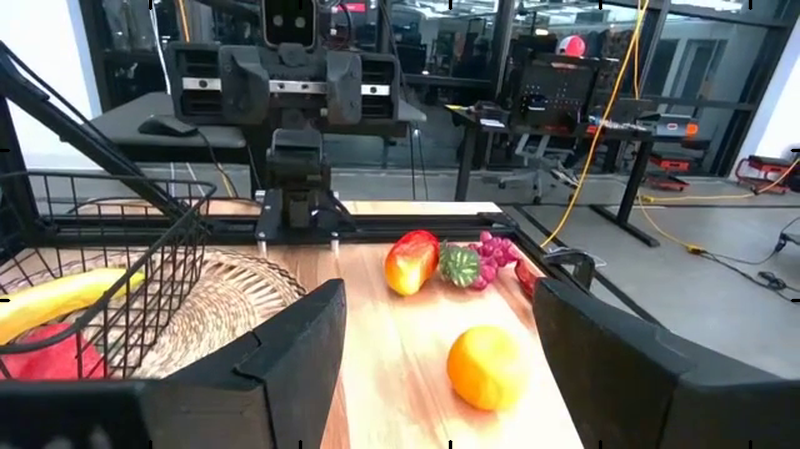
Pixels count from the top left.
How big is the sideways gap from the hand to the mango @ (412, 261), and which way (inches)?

0.2 inches to the left

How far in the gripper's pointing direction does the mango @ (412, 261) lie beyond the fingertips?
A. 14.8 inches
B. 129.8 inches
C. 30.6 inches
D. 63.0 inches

A

